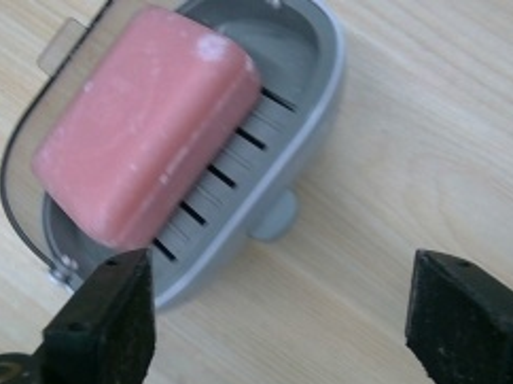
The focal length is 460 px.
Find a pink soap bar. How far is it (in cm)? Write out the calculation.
Location: (164, 100)
Endpoints: (73, 219), (215, 33)
Size in pixels = √((215 - 73)² + (219 - 33)²) = 234 px
Real size ≈ 7.7 cm
Depth = focal length · real size / size in pixels = 460 · 7.7 / 234 = 15.1 cm
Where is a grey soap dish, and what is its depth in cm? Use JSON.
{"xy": [238, 206], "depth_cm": 16.1}
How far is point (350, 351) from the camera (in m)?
0.200
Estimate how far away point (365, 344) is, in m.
0.199
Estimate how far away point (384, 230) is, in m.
0.198
